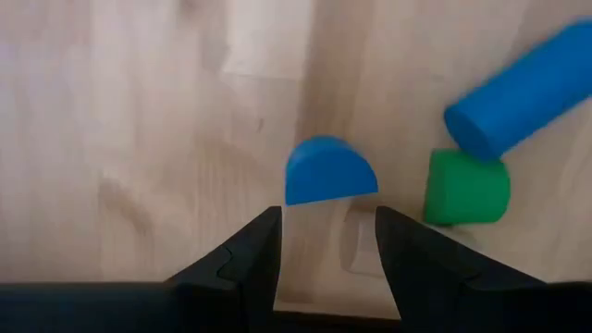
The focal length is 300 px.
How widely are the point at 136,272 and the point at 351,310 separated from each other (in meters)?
0.122

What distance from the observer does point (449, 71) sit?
0.138m

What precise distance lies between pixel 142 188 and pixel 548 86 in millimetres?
183

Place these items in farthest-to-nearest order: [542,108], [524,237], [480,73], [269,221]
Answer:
[524,237], [480,73], [542,108], [269,221]

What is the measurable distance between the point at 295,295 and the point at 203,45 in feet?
0.451

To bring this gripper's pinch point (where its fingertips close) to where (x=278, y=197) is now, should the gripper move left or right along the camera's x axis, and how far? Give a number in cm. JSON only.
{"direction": "left", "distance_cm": 2.0}

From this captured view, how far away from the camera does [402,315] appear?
0.083 metres

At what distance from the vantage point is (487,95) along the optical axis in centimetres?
12.3

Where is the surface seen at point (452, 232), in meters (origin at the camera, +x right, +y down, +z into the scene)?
(0.083, 0.034, 0.160)

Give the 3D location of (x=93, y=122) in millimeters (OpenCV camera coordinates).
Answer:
(-95, -22, 138)

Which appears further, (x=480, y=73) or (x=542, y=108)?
(x=480, y=73)

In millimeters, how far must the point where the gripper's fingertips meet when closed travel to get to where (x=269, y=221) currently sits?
28

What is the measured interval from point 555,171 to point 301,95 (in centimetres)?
13.8

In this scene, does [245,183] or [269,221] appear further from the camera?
[245,183]

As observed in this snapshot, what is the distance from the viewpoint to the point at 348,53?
134mm

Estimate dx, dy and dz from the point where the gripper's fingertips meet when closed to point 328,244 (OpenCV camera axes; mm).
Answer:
(6, 22, 52)

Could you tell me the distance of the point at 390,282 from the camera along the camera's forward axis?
90mm

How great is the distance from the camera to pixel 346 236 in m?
0.160

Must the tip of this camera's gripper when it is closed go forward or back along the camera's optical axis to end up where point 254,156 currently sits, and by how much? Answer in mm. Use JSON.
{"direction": "forward", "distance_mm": 36}

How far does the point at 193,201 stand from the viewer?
0.151 metres

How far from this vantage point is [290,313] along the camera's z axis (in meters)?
0.172

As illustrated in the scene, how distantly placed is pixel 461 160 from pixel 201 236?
13.4cm

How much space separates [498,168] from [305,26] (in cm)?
10.8

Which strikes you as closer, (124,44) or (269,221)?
(269,221)

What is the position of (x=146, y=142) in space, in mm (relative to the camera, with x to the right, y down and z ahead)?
(-72, -12, 142)

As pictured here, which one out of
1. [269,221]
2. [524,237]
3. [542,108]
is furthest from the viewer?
[524,237]

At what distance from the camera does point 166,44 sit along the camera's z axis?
0.426 ft
